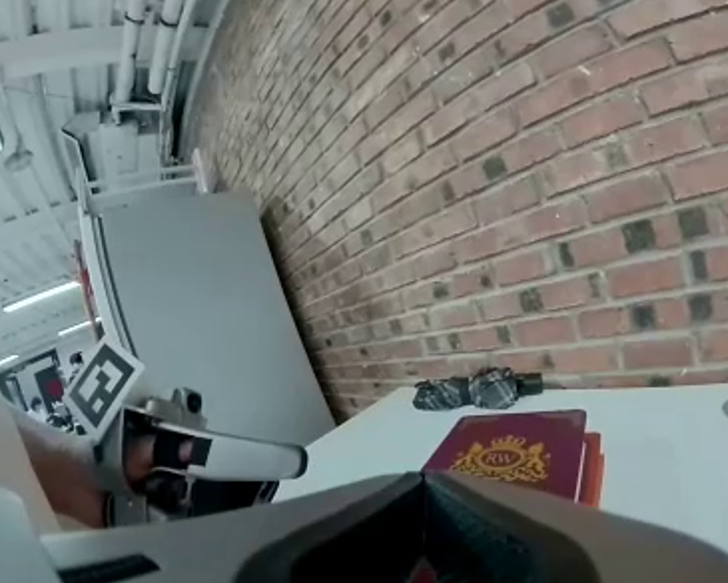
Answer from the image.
**At what distance from the camera does the surface at (x=431, y=414) appear?**
Roughly 55.7 centimetres from the viewpoint.

**Depth of the surface at (x=553, y=242) from the viewer?**
The surface at (x=553, y=242) sits about 41.0 centimetres away.

**How far away does the surface at (x=455, y=196) sit from the point where this was shot?**
The camera is 53.1 centimetres from the surface at (x=455, y=196).

**Estimate depth: the surface at (x=413, y=150).**
Looks like 57.7 centimetres.

**Which is at less depth: the surface at (x=403, y=480) or the surface at (x=230, y=418)?**
The surface at (x=403, y=480) is in front.

**From the camera's point of view, is the surface at (x=254, y=466) more than 7 centimetres away?**
Yes.

